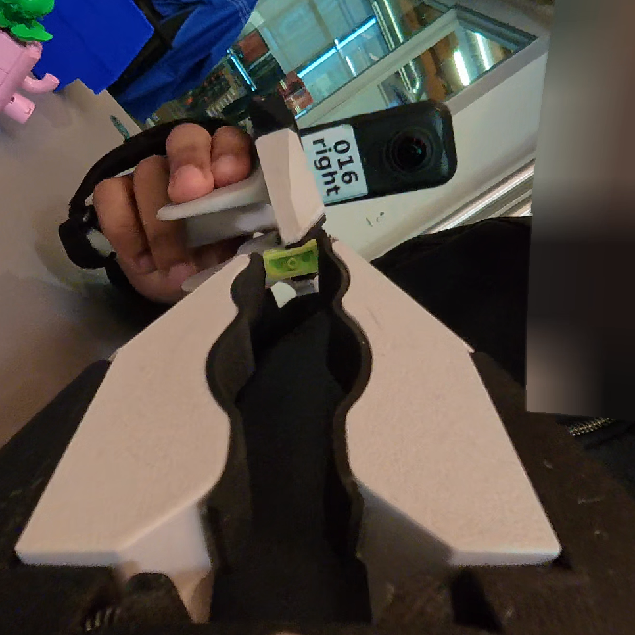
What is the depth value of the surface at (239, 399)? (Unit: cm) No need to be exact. It's about 31 centimeters away.
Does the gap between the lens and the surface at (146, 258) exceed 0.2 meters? Yes
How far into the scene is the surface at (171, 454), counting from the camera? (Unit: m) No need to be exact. 0.08 meters or so.
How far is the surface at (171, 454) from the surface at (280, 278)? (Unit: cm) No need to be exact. It comes to 8 centimeters.
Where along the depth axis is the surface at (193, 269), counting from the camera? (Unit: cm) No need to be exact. The camera is 25 centimeters from the surface at (193, 269).
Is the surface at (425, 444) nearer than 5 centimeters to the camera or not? No
